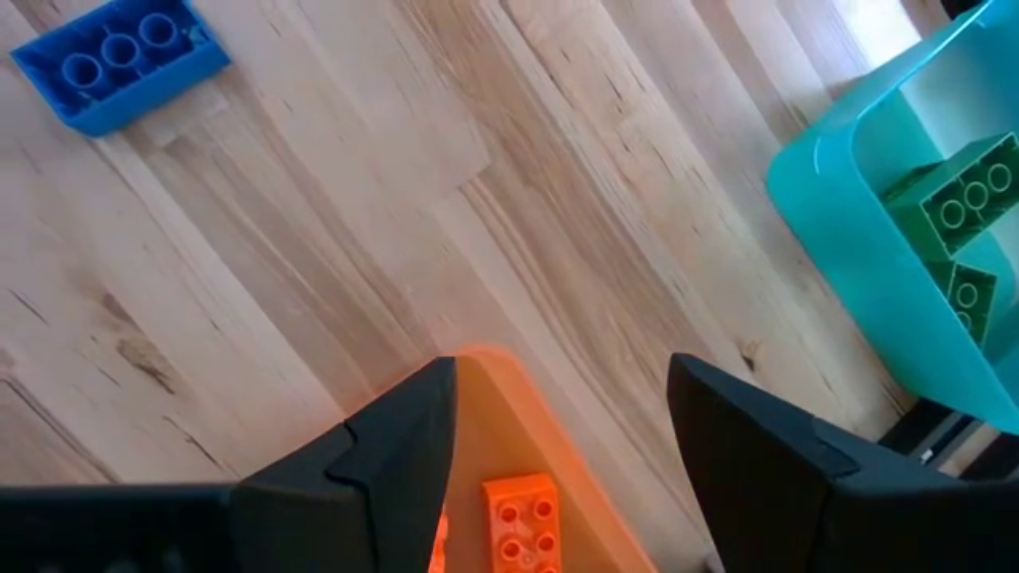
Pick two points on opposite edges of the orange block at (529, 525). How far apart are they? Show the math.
True span ≈ 3.2 cm
Edge pixels: (491, 529), (559, 522)
Apparent span = sqrt((559 - 491)^2 + (529 - 522)^2) = 68 px
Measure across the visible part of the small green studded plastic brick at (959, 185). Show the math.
True span ≈ 3.6 cm
Edge pixels: (944, 163), (988, 225)
Apparent span = sqrt((988 - 944)^2 + (225 - 163)^2) = 76 px
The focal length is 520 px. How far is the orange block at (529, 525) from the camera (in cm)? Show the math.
Distance from the camera = focal length * true span / apparent span = 520 * 3.2 / 68 = 24.5 cm
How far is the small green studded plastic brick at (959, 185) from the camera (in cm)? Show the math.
Distance from the camera = focal length * true span / apparent span = 520 * 3.6 / 76 = 24.6 cm
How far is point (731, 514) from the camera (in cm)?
8.1
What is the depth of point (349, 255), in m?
0.24
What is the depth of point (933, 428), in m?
0.29
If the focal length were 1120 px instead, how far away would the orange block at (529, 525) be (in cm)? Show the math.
Distance from the camera = focal length * true span / apparent span = 1120 * 3.2 / 68 = 52.7 cm
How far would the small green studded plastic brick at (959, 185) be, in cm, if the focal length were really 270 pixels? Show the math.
Distance from the camera = focal length * true span / apparent span = 270 * 3.6 / 76 = 12.8 cm
